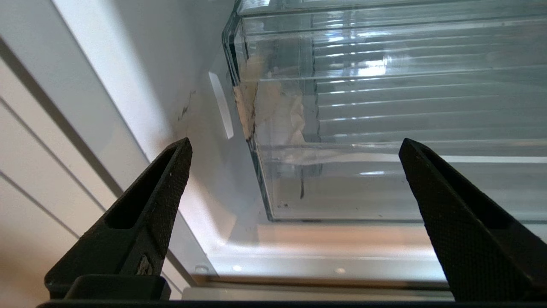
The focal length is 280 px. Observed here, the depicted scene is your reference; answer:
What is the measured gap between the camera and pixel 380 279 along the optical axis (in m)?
0.212

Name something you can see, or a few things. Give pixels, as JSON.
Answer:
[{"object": "fridge drawer", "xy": [384, 128]}]
